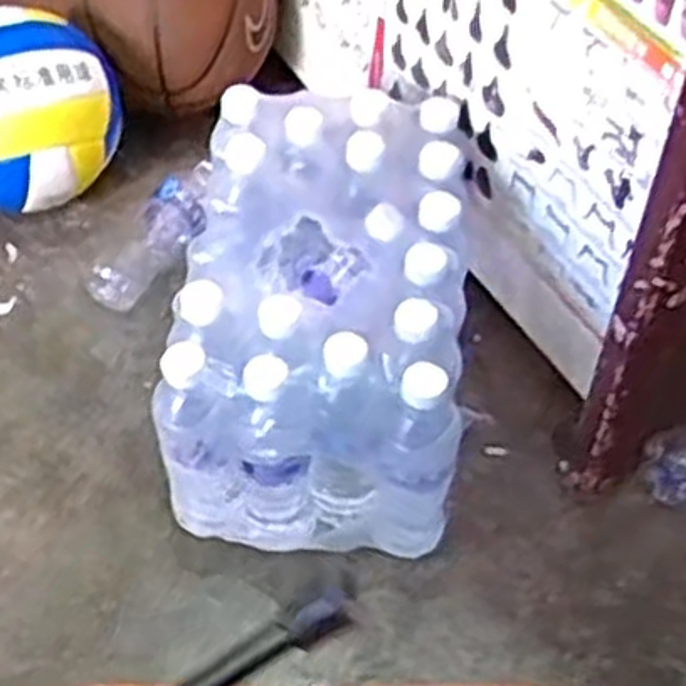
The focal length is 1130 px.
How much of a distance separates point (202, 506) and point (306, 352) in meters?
0.173

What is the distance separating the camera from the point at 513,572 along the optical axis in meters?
0.975

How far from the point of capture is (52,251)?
1225mm

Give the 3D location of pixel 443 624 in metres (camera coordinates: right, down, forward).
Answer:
(0.083, 0.236, 0.943)

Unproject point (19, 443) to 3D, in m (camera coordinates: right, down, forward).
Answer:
(-0.309, 0.095, 1.057)

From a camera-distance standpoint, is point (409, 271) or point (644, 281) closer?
point (644, 281)

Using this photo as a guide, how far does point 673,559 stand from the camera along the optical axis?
977 mm

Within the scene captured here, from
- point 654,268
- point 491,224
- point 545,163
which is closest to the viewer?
point 654,268

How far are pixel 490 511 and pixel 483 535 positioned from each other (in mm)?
25

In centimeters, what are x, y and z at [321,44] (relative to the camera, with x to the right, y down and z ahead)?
(-2.5, -33.0, 128.5)

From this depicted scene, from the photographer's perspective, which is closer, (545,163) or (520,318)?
(545,163)

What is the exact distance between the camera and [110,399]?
43.25 inches

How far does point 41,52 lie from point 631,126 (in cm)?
57.6

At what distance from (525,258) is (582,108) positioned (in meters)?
0.198

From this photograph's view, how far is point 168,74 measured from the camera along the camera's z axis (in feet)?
4.046

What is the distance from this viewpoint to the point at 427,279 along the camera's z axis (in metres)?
0.920

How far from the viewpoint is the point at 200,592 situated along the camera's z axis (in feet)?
3.131

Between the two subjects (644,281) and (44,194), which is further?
(44,194)

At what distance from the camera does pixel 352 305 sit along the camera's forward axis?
881 mm

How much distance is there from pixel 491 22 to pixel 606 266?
0.730ft

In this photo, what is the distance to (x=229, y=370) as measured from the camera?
843mm

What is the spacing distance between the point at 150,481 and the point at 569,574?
1.250ft

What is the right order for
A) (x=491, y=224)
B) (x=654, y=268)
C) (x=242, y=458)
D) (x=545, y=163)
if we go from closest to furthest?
(x=654, y=268)
(x=242, y=458)
(x=545, y=163)
(x=491, y=224)
